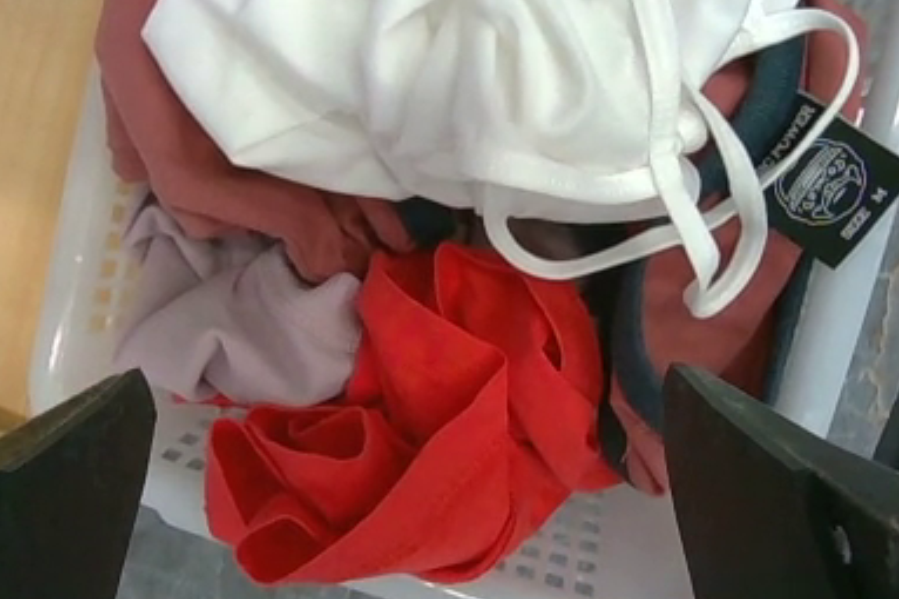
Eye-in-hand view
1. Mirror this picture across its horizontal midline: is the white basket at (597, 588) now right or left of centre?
right
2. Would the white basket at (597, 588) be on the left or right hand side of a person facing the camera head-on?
left
